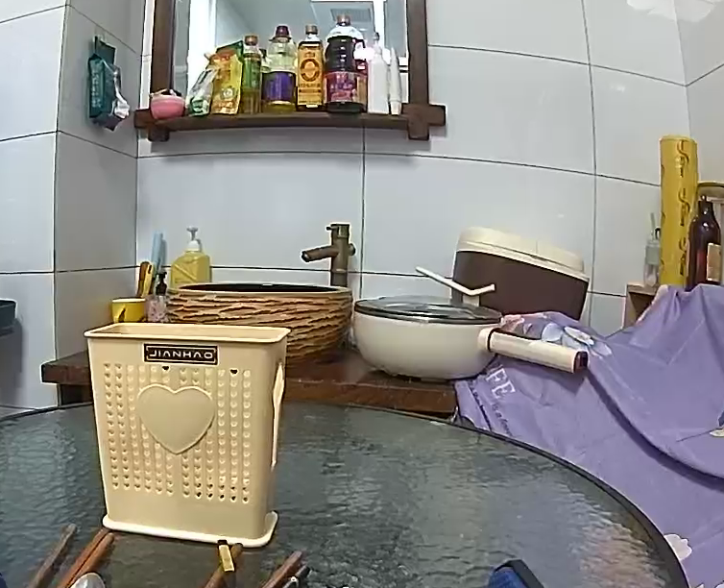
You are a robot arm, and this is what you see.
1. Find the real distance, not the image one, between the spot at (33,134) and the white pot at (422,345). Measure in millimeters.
896 millimeters
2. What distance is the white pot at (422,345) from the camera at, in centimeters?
The camera is 101.8 centimeters from the white pot at (422,345).
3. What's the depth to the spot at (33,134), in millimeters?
Looks like 1080 millimeters.
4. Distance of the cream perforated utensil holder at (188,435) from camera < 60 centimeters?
Yes.
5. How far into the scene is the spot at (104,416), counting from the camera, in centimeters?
Depth: 39.6 centimeters.
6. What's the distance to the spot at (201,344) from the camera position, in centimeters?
Maybe 38.9 centimeters.
